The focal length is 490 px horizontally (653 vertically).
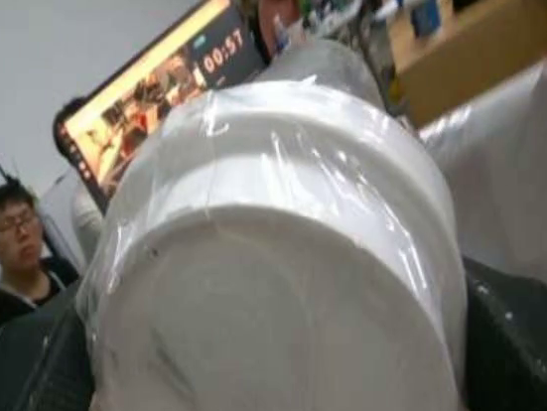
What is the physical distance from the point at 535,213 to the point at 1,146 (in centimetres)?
295.3

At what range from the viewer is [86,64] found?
3.370 metres

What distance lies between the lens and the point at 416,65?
1.433m

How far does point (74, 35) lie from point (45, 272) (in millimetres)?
2057

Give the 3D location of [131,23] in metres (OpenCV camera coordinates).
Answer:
(-1.149, -1.102, 3.860)

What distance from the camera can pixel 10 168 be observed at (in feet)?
8.795

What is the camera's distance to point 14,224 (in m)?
1.529

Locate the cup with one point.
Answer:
[280, 331]

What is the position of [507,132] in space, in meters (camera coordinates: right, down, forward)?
(0.140, -0.032, 0.309)

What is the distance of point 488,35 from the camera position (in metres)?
1.410

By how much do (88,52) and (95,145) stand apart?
237.0 cm

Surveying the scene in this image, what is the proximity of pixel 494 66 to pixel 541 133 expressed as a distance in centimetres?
124.5

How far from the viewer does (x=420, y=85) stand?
1.448 metres

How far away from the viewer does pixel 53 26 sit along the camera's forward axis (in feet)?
10.527

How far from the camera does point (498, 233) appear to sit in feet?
1.052
